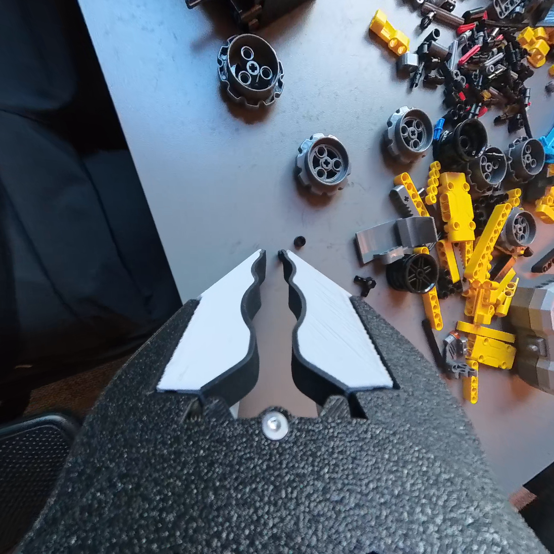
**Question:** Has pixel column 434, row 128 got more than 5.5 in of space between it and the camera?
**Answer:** Yes.

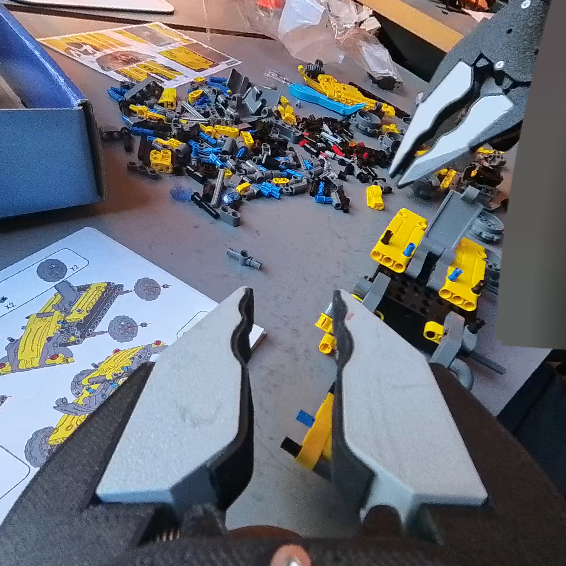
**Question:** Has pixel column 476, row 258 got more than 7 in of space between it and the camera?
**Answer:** Yes.

